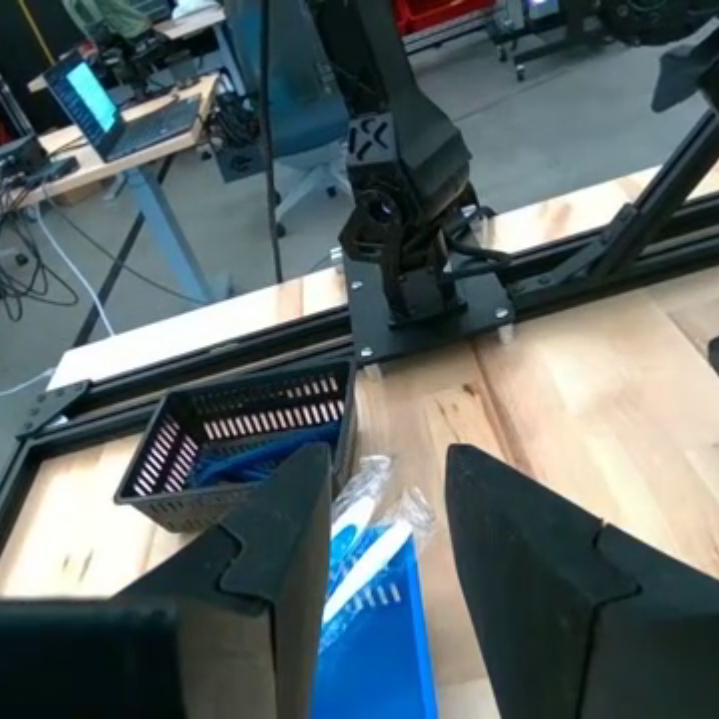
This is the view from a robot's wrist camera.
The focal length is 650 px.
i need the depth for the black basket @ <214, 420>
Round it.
about 51 cm
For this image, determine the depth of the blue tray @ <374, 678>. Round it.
about 32 cm
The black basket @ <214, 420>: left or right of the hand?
left
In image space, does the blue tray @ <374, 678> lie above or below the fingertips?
below
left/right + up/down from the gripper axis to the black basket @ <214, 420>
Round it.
left 10 cm / down 16 cm
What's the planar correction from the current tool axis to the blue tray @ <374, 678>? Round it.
right 1 cm / down 20 cm
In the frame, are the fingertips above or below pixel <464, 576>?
above
